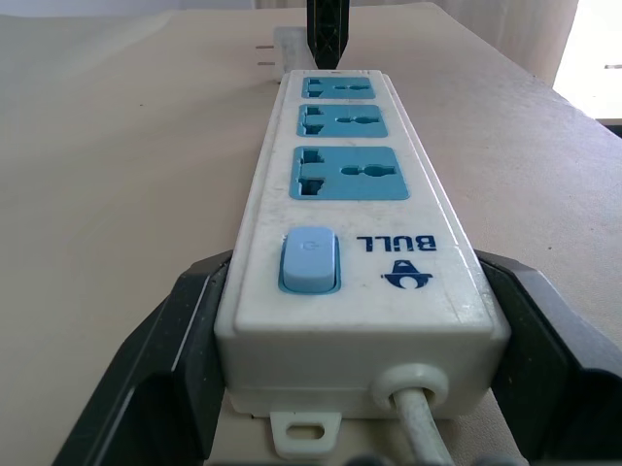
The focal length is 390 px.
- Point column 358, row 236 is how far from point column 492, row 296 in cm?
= 3.2
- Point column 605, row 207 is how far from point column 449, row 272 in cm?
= 12.5
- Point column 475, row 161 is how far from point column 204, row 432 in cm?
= 18.0
